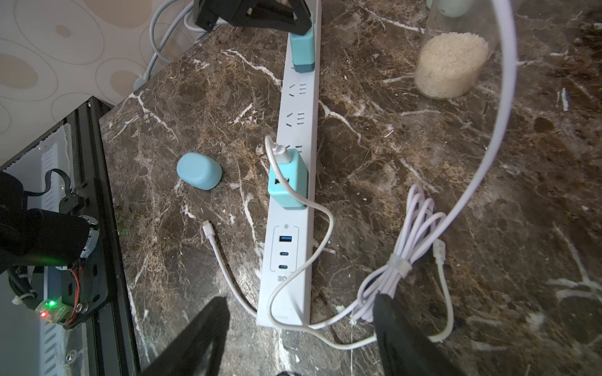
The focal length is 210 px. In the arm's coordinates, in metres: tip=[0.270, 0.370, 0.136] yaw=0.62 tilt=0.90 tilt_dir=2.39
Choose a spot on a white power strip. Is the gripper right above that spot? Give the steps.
White power strip: at (291, 223)
Where the gripper would land: (332, 296)
Offset right in the picture ≈ -0.032 m
Offset up in the picture ≈ 0.060 m
Picture right, in the arm's axes = (cos(yaw), sin(yaw)) = (cos(0.62), sin(0.62)) = (0.814, 0.581)
Picture up, in the arm's axes = (-sin(yaw), cos(yaw)) = (-0.581, 0.814)
Move = offset right * picture right + offset up * picture up = -0.032 * (0.814, 0.581) + 0.060 * (-0.581, 0.814) = (-0.061, 0.030) m
Target = tip + move = (0.270, 0.370) + (-0.061, 0.030) = (0.209, 0.400) m
Length of the move = sqrt((-0.061)^2 + 0.030^2) = 0.068 m
Lined up (within 0.02 m)? 0.068 >= 0.02, so no
